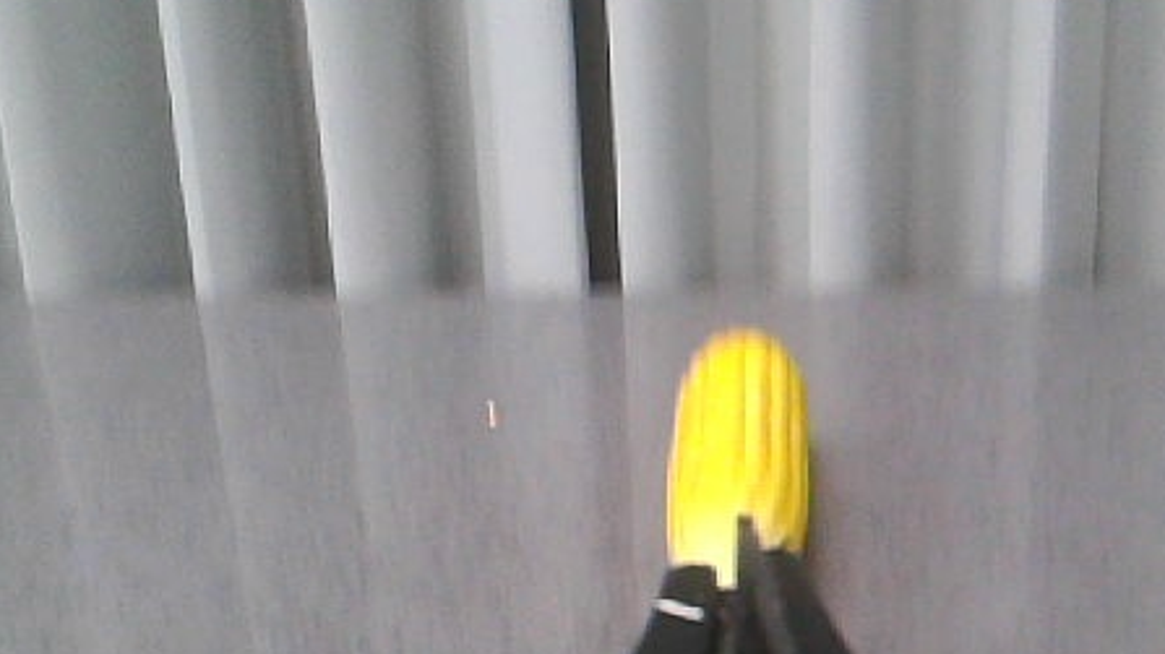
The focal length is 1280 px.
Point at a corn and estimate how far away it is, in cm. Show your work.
Location: (744, 449)
Edge pixels: (668, 458), (811, 458)
Apparent size = 811 - 668 = 143 px
Real size ≈ 4.8 cm
Depth = focal length × real size / apparent size = 1280 × 4.8 / 143 = 43.0 cm
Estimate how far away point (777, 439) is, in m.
0.424
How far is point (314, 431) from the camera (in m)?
0.559
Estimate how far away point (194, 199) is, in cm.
76.3
